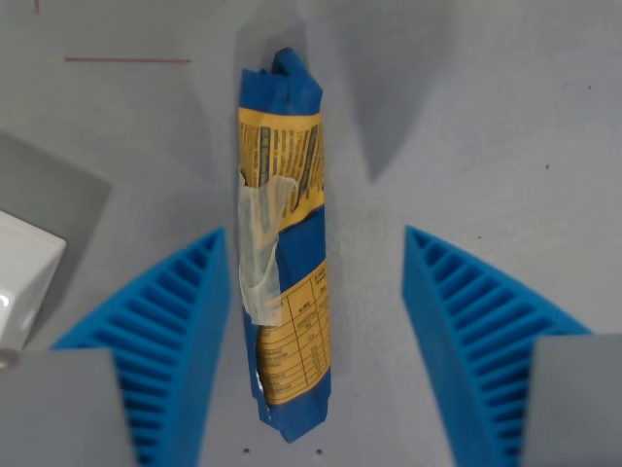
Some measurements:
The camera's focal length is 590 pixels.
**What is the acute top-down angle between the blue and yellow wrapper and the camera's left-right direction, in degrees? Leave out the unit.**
88

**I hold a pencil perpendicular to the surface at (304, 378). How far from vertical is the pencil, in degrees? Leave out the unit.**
37

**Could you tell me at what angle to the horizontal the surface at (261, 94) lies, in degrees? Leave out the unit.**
45

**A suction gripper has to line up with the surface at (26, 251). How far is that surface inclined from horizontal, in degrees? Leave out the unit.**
89

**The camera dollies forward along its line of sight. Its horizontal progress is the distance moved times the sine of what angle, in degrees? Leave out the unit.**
25

